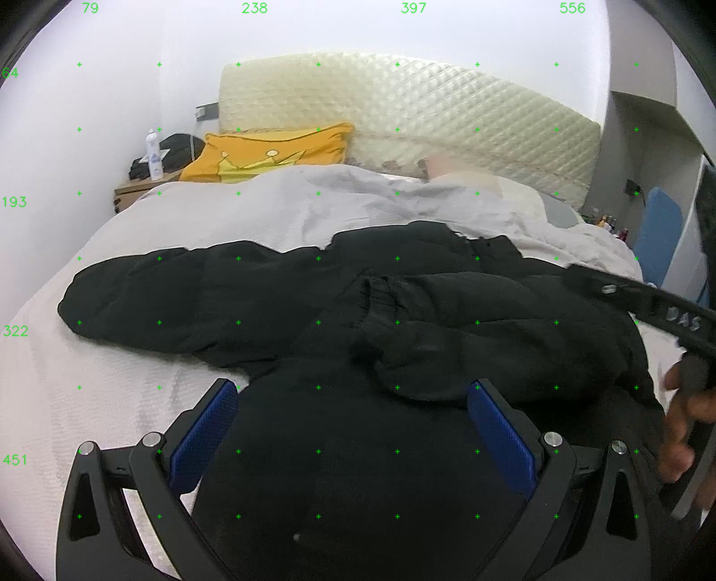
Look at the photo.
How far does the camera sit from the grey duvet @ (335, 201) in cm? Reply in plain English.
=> I'd say 56.1 cm.
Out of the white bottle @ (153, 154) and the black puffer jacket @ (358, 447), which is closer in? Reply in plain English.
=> The black puffer jacket is nearer.
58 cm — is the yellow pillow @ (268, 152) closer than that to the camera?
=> No
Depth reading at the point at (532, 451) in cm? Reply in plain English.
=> Its depth is about 6.0 cm.
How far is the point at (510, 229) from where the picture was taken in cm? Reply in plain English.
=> Approximately 57.2 cm.
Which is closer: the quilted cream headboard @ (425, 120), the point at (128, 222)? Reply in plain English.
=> The point at (128, 222) is nearer the lens.
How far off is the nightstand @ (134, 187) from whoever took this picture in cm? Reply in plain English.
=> 83.8 cm or so.
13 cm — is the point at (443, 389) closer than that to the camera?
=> No
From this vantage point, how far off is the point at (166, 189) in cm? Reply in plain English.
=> Estimated at 68.9 cm.
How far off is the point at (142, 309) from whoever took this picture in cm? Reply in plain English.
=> Depth: 26.1 cm.
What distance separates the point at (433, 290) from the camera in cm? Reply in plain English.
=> Estimated at 25.4 cm.
